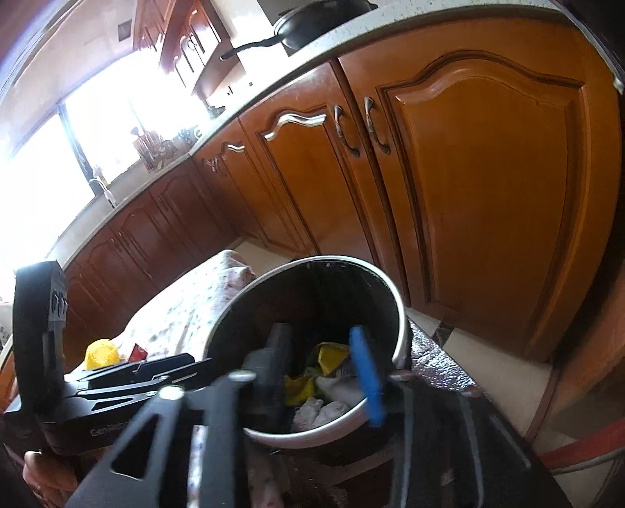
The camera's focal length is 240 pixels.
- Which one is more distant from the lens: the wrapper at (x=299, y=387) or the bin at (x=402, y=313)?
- the wrapper
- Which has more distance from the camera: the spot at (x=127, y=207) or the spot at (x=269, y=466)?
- the spot at (x=127, y=207)
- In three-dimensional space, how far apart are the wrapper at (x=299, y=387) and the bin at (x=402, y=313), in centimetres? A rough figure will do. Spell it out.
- sixteen centimetres
